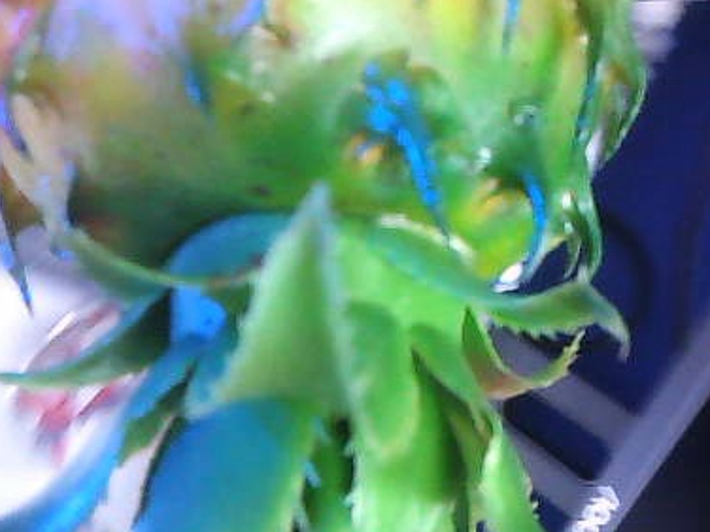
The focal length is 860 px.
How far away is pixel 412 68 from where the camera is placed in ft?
0.331

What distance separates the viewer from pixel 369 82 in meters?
0.101

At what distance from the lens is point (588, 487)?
35.3cm

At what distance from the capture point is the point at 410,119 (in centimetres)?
10.2

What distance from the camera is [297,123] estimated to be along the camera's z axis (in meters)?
0.102

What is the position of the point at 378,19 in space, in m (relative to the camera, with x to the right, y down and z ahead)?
(0.003, -0.028, 0.099)

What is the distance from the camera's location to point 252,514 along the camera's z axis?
8.3 cm

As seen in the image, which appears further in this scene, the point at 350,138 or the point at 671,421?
the point at 671,421

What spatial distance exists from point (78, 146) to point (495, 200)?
5.2cm

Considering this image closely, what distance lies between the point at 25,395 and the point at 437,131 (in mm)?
273

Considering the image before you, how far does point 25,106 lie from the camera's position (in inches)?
4.26

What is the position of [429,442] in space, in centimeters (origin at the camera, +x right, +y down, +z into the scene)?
(0.9, 2.0, 9.8)

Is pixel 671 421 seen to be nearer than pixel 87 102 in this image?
No

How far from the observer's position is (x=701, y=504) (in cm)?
32.9

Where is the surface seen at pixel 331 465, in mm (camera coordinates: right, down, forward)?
(-3, 22, 92)

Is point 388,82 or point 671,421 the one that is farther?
point 671,421

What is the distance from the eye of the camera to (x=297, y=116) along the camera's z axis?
0.102 m

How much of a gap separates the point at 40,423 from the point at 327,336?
0.918 feet

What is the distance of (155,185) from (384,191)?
28mm

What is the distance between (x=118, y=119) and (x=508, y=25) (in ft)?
0.156
